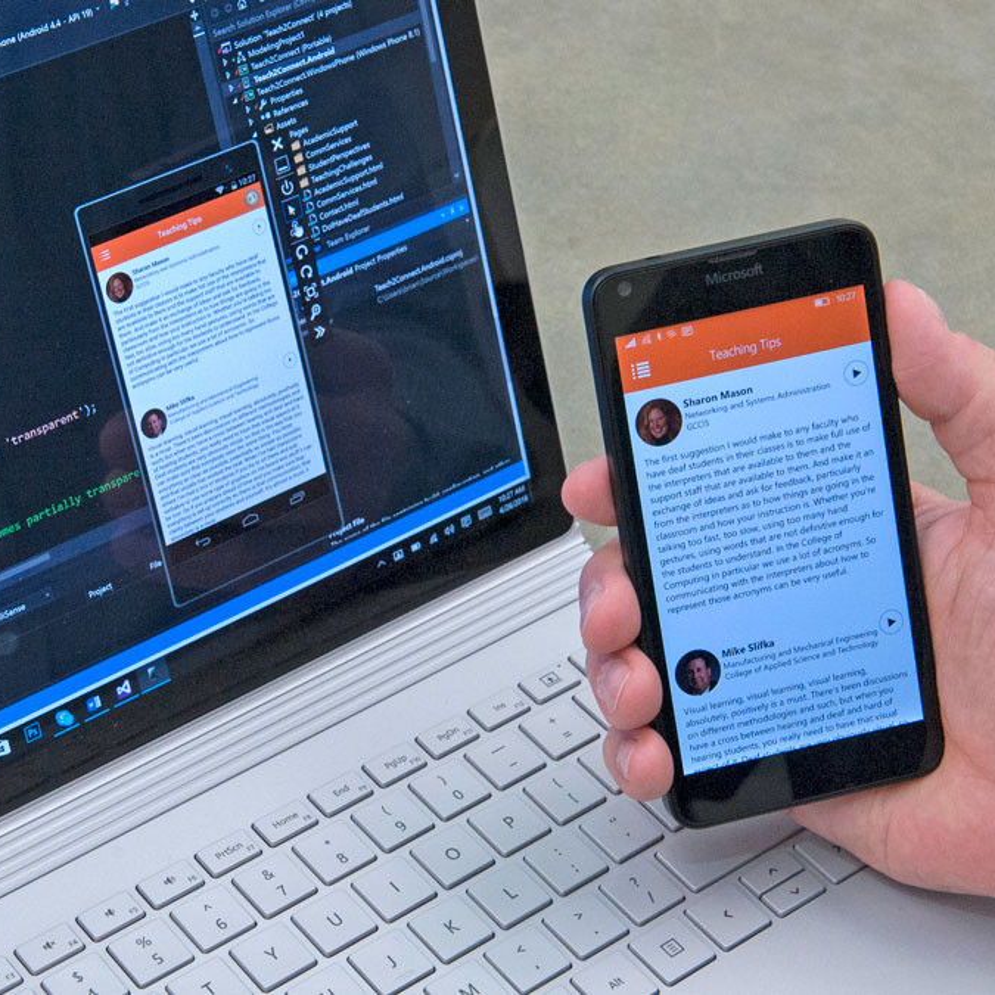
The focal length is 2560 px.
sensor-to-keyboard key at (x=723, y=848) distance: 25.0 inches
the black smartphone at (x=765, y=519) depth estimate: 24.4 inches
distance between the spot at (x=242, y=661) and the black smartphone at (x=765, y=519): 5.6 inches
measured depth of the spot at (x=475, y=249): 26.1 inches
